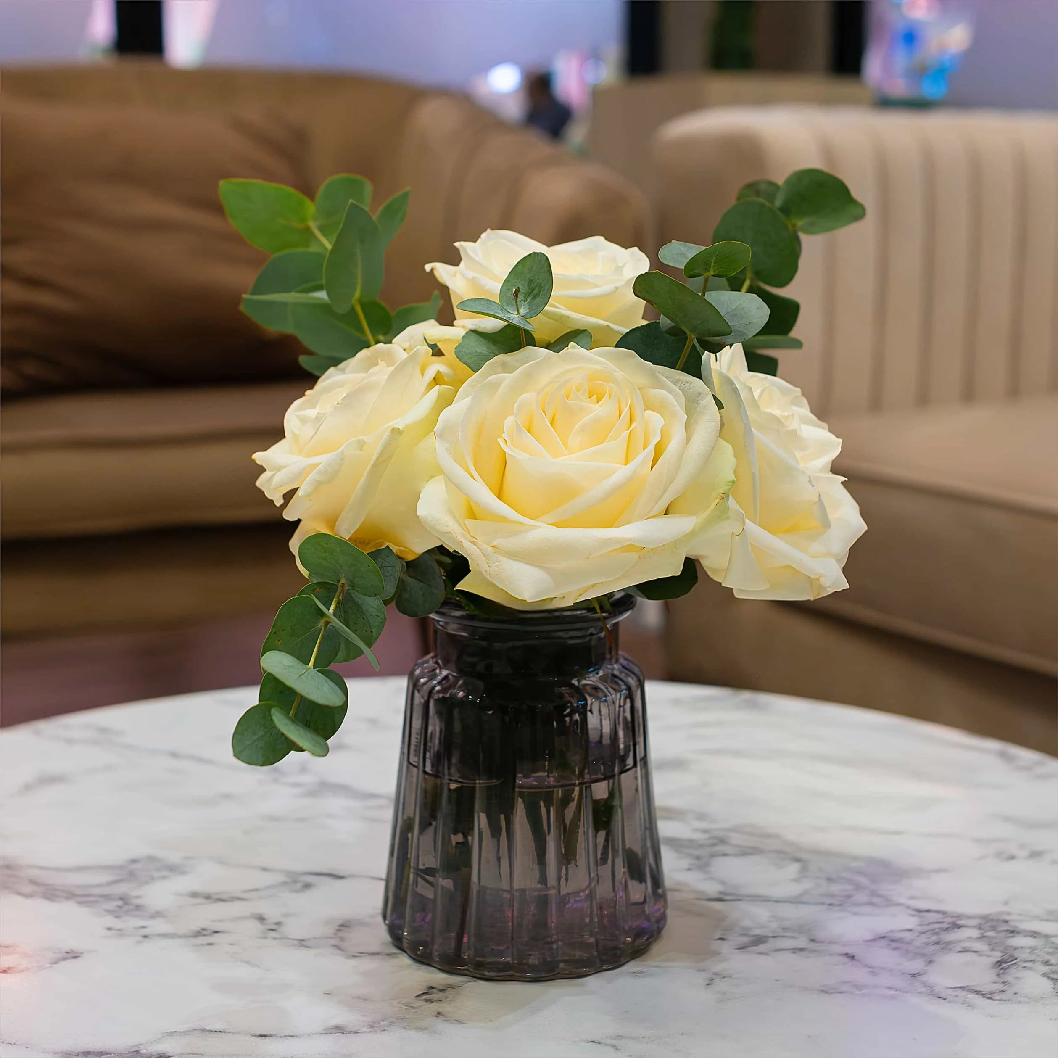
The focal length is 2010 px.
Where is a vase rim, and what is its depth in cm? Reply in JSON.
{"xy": [535, 615], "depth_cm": 69.5}
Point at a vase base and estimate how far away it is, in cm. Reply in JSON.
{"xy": [535, 962], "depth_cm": 72.3}
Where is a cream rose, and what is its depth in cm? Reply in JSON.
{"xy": [576, 475], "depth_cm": 64.1}
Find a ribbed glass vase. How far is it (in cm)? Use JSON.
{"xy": [525, 800], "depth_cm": 71.5}
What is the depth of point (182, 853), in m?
0.833
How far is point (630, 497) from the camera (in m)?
0.646
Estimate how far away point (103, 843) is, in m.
0.843
